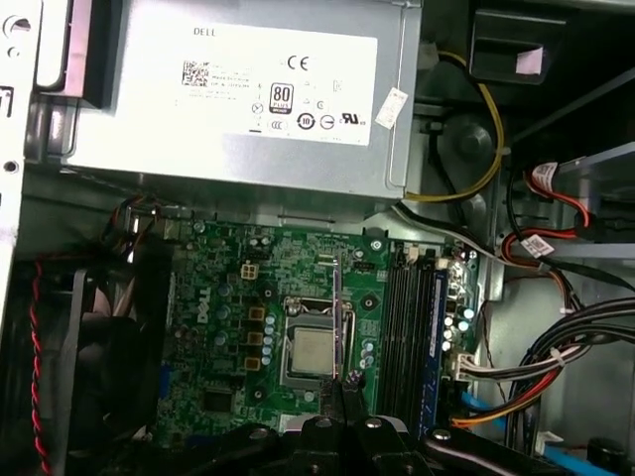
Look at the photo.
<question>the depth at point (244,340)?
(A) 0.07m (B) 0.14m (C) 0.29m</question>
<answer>C</answer>
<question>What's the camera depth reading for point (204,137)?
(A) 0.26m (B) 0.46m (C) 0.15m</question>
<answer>C</answer>
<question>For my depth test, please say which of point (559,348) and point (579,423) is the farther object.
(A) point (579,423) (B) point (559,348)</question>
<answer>A</answer>
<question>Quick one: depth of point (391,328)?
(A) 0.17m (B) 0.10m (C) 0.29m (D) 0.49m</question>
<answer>C</answer>
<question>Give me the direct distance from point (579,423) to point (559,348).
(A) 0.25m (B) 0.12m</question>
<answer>B</answer>
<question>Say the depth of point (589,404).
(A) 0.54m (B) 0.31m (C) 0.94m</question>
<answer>B</answer>
